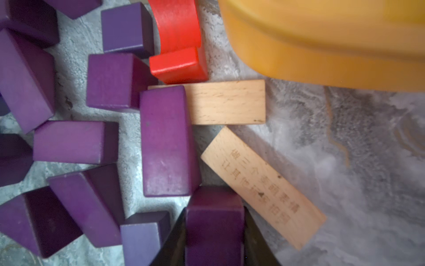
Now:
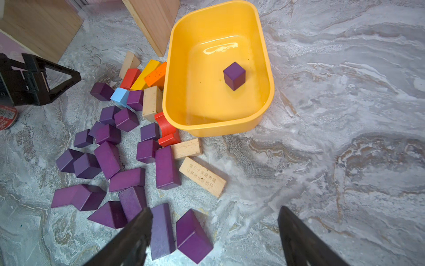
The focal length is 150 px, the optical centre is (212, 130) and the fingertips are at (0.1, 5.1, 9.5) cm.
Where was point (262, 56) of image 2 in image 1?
out of view
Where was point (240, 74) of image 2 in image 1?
out of view
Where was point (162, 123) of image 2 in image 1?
[164, 10]
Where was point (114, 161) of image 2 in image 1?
[35, 92]
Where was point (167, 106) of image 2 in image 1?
out of view
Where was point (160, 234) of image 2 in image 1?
out of view
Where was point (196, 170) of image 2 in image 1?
[247, 169]
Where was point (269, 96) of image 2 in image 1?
out of view
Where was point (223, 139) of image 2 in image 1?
[324, 97]
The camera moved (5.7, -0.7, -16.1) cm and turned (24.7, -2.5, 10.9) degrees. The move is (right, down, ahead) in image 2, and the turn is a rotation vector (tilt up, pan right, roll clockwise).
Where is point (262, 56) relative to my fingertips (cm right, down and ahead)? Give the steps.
In image 1: out of view, so can't triangulate
Depth ≈ 22.6 cm
Right of the camera ≈ 7.6 cm
Down from the camera ≈ -10.4 cm
Offset = (right, down, depth) - fingertips = (7.6, -10.4, 22.6) - (0.1, 5.1, 9.5) = (7.5, -15.5, 13.1) cm
Between the fingers? no
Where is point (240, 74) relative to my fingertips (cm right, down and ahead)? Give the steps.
In image 1: out of view, so can't triangulate
Depth ≈ 25.8 cm
Right of the camera ≈ 4.8 cm
Down from the camera ≈ -9.0 cm
Offset = (right, down, depth) - fingertips = (4.8, -9.0, 25.8) - (0.1, 5.1, 9.5) = (4.7, -14.1, 16.3) cm
Between the fingers? no
